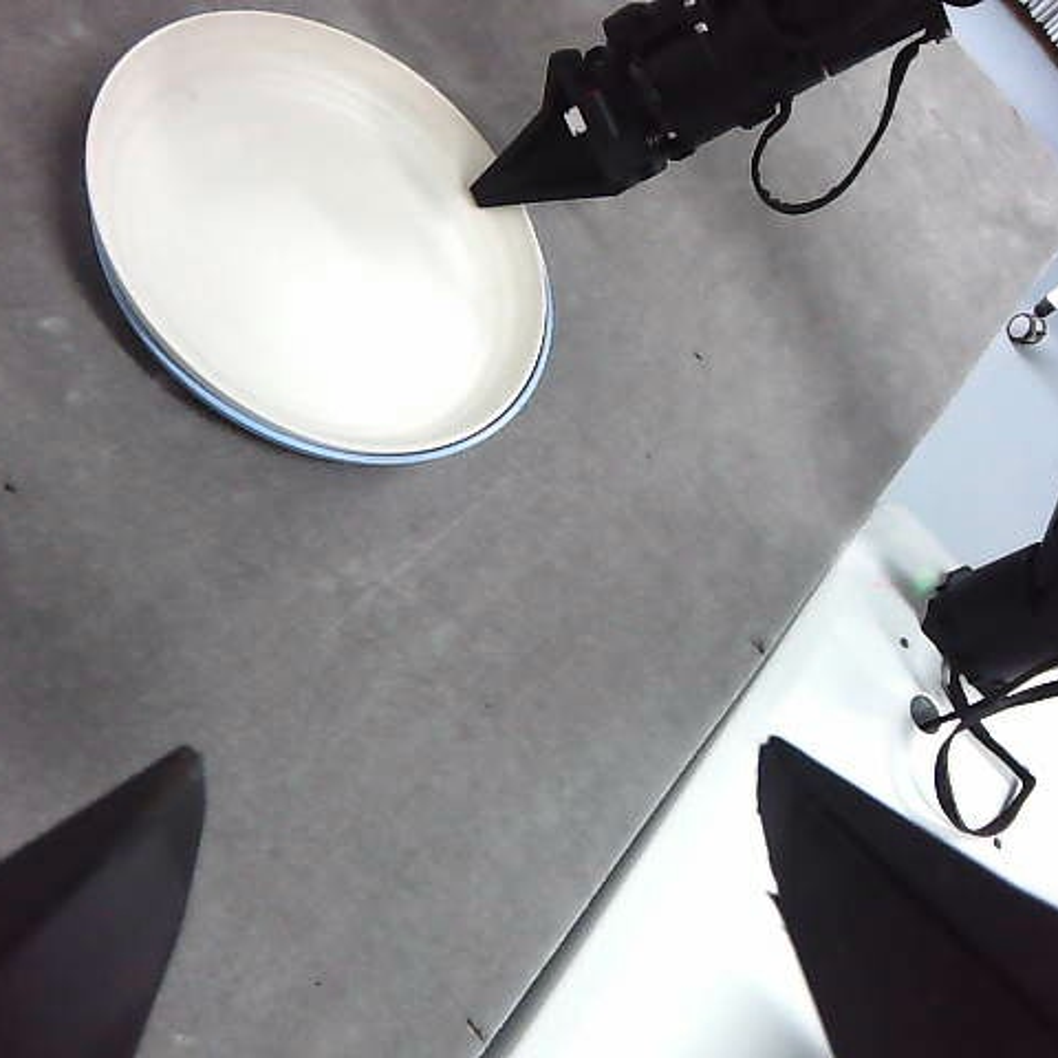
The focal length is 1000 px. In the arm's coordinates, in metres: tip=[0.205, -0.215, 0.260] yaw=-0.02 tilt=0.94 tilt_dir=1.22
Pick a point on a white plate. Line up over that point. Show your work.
White plate: at (303, 254)
Going straight down, the gripper lands at: (181, 972)
Offset right in the picture ≈ 0.008 m
Offset up in the picture ≈ 0.289 m
Picture right, in the arm's axes = (cos(yaw), sin(yaw)) = (cos(-0.02), sin(-0.02)) = (1.000, -0.020)
Picture up, in the arm's axes = (-sin(yaw), cos(yaw)) = (0.020, 1.000)
Move = offset right × picture right + offset up × picture up = 0.008 × (1.000, -0.020) + 0.289 × (0.020, 1.000) = (0.014, 0.289) m
Target = tip + move = (0.205, -0.215) + (0.014, 0.289) = (0.219, 0.074) m
Distance to move = √(0.014² + 0.289²) = 0.289 m
Lined up before moving (within 0.02 m)? 0.289 ≥ 0.02, so no
